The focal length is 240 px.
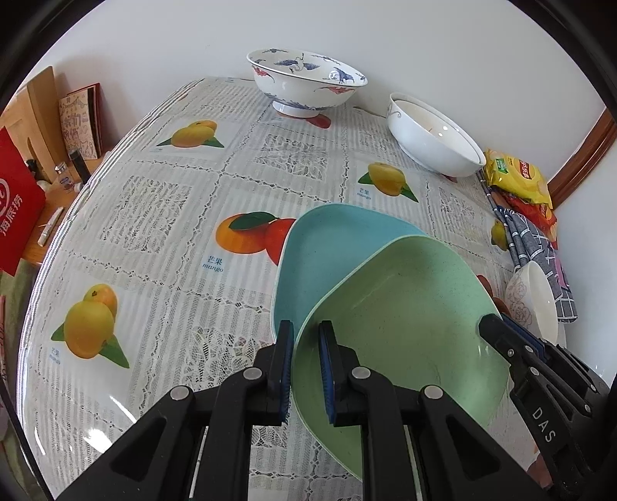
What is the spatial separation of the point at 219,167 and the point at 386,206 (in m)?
0.187

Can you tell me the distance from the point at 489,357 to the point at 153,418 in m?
0.206

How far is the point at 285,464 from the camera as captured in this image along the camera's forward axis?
0.396ft

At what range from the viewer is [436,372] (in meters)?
0.146

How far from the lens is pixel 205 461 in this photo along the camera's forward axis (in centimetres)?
3.9

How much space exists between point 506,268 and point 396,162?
243 millimetres

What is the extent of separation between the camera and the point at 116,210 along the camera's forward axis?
17.1 centimetres

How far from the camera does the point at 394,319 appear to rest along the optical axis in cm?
15.5

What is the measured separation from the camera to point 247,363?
5.90 inches

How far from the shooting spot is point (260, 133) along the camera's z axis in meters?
0.260

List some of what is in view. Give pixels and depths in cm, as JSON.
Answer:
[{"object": "green plate", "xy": [404, 328], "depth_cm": 15.4}]

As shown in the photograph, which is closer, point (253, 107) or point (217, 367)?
point (217, 367)

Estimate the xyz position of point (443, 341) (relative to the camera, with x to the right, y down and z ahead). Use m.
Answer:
(0.107, 0.057, 0.154)

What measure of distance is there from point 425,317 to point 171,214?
227 millimetres

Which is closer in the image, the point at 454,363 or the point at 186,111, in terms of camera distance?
the point at 454,363

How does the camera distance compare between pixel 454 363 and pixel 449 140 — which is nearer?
pixel 454 363

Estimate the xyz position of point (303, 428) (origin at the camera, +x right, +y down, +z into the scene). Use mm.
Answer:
(-1, 110, 136)

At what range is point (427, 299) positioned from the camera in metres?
0.161
